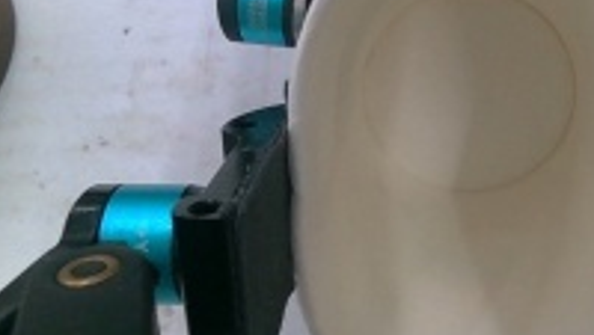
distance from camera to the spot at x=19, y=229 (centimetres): 24
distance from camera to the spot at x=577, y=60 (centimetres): 10
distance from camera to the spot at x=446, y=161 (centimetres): 13
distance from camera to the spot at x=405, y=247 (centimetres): 12
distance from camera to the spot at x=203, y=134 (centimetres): 24
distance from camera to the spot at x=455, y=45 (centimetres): 11
